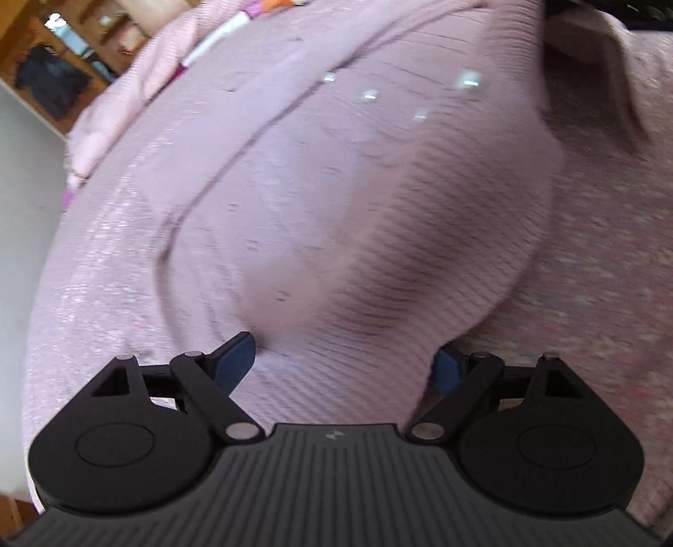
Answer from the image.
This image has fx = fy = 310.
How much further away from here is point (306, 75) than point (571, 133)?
Around 15.7 cm deeper.
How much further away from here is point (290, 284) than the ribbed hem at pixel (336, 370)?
Around 3.2 cm deeper.
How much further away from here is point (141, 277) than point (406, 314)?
Around 13.3 cm deeper.
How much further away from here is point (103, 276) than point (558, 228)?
Around 19.4 cm deeper.
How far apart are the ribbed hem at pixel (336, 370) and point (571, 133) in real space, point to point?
Close to 18.6 cm.
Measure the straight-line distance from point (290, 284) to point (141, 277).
I get 18.2 cm.
